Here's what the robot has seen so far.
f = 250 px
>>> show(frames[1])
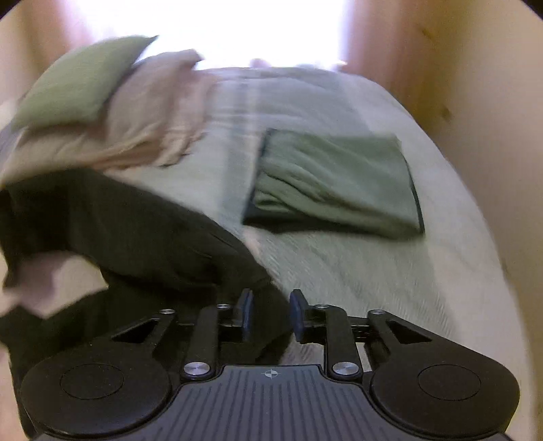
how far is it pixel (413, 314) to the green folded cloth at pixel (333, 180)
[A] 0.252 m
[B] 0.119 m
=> A
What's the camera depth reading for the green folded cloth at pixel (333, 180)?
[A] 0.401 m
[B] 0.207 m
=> A
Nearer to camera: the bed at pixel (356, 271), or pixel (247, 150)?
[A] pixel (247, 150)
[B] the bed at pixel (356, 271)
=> B
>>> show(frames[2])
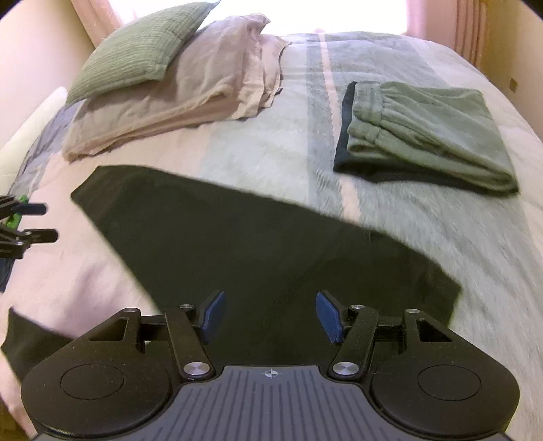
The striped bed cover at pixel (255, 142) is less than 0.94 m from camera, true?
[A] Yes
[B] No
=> A
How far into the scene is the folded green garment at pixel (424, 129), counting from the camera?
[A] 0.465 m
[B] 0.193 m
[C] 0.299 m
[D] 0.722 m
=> C
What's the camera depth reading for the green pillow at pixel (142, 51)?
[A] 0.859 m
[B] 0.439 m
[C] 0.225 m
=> B
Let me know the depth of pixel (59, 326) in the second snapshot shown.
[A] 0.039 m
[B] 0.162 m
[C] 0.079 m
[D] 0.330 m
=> D
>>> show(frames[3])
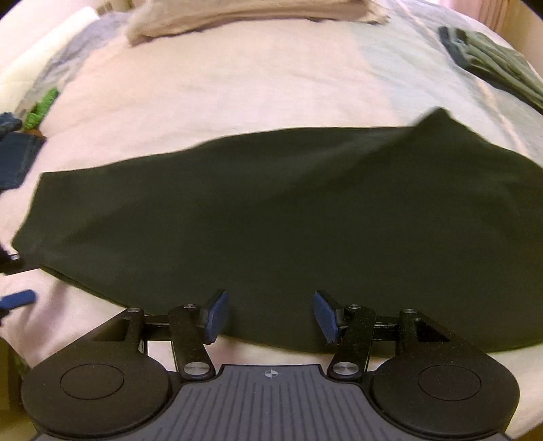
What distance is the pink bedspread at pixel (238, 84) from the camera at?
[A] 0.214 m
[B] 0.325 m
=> B
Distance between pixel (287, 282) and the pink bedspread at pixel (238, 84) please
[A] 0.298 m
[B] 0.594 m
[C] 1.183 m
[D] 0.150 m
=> A
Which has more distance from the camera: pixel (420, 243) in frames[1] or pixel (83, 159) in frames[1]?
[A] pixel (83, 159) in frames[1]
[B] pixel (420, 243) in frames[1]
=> A
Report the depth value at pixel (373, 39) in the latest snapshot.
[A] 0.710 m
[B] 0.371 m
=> B
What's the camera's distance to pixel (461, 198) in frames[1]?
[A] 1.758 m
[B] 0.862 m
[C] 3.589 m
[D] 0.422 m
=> D
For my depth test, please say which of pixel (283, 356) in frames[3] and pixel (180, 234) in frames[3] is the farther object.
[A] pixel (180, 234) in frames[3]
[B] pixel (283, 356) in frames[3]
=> A
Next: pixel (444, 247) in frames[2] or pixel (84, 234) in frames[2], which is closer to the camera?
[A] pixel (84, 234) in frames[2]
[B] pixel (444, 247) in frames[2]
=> B
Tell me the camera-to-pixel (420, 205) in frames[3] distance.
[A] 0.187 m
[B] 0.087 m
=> A
